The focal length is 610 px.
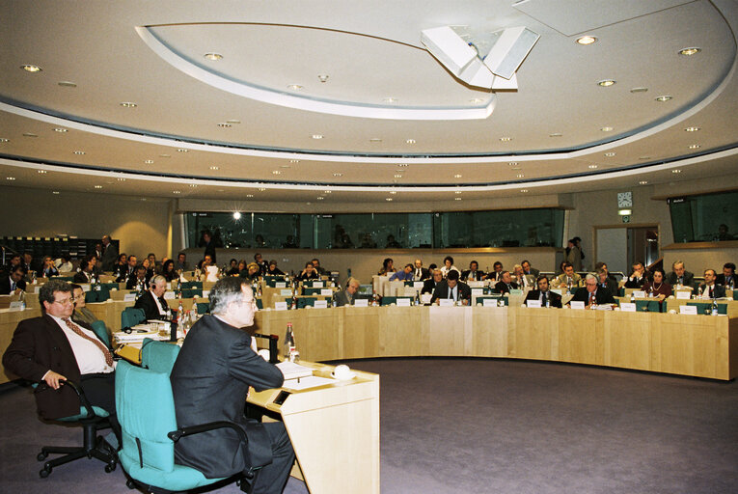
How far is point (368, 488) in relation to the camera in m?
3.91

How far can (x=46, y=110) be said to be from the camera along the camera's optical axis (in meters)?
8.86

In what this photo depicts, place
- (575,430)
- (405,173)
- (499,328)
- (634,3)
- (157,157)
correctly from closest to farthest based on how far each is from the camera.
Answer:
(634,3), (575,430), (499,328), (157,157), (405,173)

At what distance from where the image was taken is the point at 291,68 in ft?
23.8

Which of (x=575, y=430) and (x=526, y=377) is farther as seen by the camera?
(x=526, y=377)

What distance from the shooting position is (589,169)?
14078 millimetres

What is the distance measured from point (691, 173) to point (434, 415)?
10357 mm

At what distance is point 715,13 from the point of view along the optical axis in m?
5.29

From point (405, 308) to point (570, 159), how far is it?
542 cm

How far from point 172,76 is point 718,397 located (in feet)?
24.4

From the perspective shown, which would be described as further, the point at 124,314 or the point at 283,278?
the point at 283,278

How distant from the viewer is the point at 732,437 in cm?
558

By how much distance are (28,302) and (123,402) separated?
7212 mm

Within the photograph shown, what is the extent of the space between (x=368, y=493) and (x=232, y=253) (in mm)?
16978

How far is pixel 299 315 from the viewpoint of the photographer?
9.06 m

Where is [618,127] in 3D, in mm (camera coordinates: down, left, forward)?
(-2014, -4223, 10266)

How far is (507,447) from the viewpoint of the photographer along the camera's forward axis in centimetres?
532

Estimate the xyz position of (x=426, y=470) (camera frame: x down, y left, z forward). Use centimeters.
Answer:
(176, -46, 479)

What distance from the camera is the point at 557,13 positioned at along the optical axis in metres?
4.96

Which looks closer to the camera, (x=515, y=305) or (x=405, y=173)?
(x=515, y=305)

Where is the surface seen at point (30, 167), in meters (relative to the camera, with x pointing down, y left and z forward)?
(-1.67, 7.13, 12.78)

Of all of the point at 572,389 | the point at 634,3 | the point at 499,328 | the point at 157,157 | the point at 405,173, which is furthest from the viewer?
the point at 405,173

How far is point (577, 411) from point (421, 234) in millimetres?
14315
